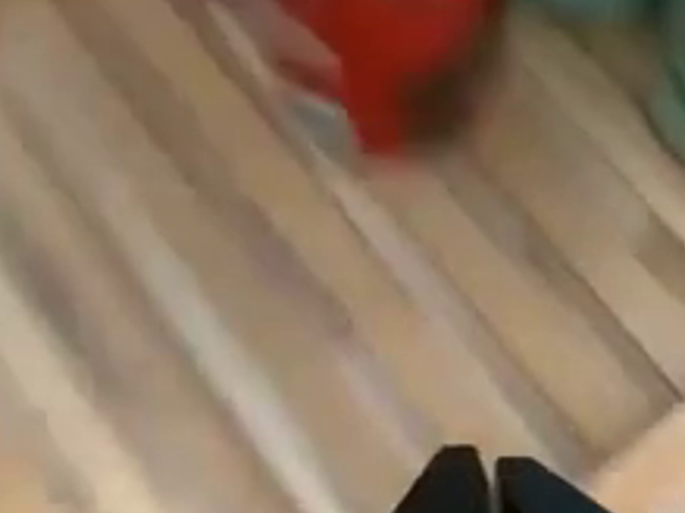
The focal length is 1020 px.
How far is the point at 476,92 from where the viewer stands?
0.27 m

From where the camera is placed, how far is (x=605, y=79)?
0.918ft

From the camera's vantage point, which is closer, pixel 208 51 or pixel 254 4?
pixel 254 4

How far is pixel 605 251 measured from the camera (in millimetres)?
264

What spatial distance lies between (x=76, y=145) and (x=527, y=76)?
0.423 feet

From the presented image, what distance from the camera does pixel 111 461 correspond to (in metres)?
0.26

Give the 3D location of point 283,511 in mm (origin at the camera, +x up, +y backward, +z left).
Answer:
(-64, -254, 15)

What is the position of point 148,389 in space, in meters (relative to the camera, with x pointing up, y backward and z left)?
(-0.035, -0.270, 0.050)

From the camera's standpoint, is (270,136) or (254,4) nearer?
(254,4)

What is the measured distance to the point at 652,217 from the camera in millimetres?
265

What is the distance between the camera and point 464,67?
243 millimetres

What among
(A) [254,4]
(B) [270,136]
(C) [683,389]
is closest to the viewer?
(A) [254,4]

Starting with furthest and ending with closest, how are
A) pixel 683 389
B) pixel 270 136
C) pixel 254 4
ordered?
pixel 270 136
pixel 683 389
pixel 254 4

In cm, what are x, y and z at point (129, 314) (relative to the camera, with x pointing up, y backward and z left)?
(-1.6, -27.7, 5.7)

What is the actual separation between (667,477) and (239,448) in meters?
0.11

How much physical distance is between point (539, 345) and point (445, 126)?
6.3 cm

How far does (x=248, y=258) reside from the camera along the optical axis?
0.28 meters

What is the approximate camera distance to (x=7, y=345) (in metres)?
0.28

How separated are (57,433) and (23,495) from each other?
0.059ft

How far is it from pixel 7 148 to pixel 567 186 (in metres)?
0.16

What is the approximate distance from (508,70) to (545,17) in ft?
0.06

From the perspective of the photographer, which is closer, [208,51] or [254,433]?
[254,433]

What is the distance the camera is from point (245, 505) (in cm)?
25.6
